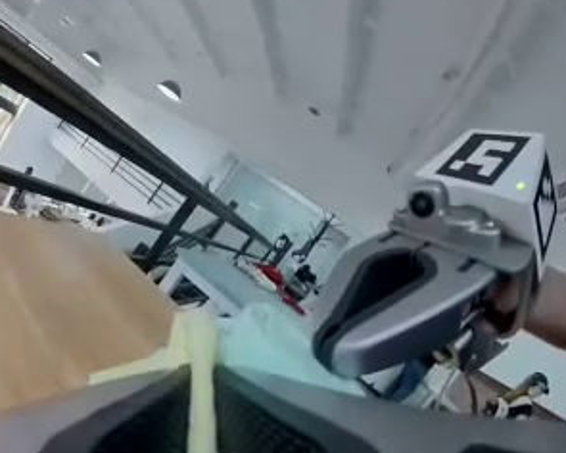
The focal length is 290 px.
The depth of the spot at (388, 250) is 20.3 cm.
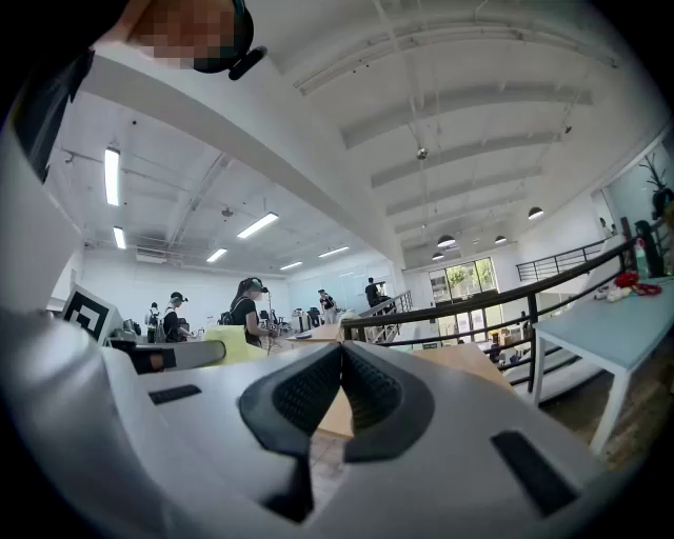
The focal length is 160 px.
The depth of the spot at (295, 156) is 108.0 cm.
